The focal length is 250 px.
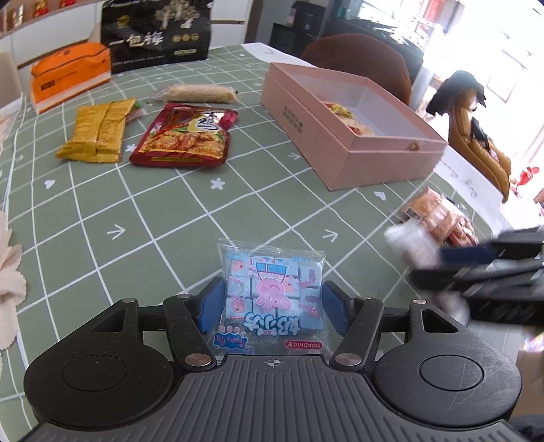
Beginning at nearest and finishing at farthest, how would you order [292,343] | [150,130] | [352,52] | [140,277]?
[292,343] < [140,277] < [150,130] < [352,52]

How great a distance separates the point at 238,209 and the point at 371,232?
12.5cm

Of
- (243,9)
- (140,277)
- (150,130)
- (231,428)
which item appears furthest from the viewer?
(243,9)

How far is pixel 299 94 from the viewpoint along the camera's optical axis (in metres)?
0.263

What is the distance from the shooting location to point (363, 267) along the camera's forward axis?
0.201 metres

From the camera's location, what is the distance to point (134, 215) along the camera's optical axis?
18.6 cm

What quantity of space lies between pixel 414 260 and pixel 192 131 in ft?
0.807

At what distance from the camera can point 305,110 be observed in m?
0.259

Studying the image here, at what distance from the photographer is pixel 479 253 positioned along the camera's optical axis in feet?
0.489

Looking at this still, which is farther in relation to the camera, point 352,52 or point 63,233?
point 352,52

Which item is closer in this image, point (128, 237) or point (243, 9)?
point (128, 237)

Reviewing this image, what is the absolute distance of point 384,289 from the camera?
0.191 meters

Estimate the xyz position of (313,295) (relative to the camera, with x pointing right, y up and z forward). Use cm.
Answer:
(2.3, -4.0, 13.9)

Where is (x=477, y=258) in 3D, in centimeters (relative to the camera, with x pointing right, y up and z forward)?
(16.1, -2.7, 15.0)

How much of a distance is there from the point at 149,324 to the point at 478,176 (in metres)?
0.560

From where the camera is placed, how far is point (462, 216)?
256 millimetres

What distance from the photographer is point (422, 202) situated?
24.6cm

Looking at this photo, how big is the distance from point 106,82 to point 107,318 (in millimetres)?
466

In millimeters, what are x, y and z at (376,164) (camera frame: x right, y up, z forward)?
(109, 64, 246)

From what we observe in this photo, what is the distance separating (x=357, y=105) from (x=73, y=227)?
0.471 m

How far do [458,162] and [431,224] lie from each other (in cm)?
28.8

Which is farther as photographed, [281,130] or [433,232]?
[281,130]

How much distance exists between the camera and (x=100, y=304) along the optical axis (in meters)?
0.136
